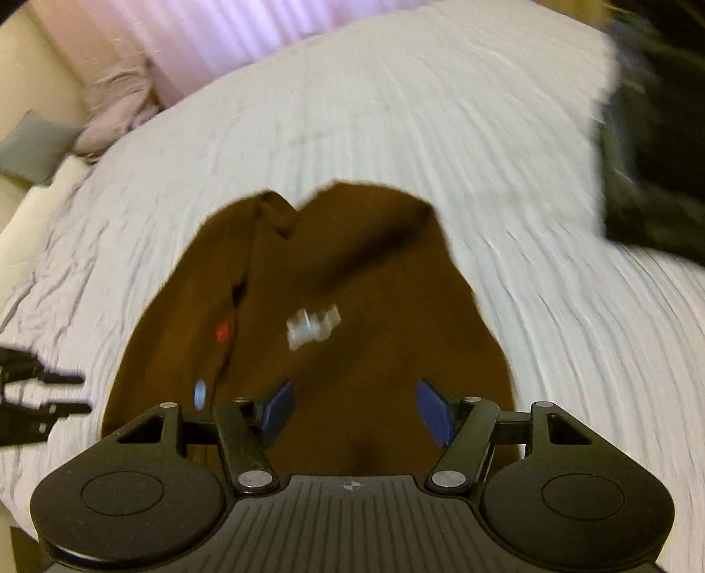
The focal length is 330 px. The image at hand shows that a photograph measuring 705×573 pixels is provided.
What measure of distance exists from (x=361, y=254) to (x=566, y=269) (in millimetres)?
179

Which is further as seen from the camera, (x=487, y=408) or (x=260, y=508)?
(x=487, y=408)

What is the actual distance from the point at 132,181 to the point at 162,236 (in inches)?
13.87

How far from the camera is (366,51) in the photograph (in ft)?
1.863

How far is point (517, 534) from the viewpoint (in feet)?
0.135

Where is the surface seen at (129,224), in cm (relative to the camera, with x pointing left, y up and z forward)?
(44.6, 16.2, 51.9)

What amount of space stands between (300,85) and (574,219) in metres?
0.578

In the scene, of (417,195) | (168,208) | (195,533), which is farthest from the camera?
(168,208)

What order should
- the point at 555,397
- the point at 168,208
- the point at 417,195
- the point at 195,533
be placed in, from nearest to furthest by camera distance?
the point at 195,533, the point at 555,397, the point at 417,195, the point at 168,208

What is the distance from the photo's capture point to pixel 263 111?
0.546 meters

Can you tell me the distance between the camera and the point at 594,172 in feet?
0.894

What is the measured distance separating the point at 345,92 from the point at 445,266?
0.414 m

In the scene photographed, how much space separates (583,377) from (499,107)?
14.50 inches

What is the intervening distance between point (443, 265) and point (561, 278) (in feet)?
0.339

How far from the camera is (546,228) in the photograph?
26.3 cm

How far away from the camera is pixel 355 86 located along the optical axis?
48.9cm

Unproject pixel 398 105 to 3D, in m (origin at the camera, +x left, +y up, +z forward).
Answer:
(-0.063, 0.299, 0.421)

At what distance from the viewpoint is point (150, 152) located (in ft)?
2.229

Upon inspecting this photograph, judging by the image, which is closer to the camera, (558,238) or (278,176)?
(558,238)

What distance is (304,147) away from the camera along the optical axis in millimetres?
431

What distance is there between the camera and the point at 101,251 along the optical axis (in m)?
0.522

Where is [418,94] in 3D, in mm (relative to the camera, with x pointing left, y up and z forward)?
(-95, 325, 422)

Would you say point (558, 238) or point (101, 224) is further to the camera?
point (101, 224)
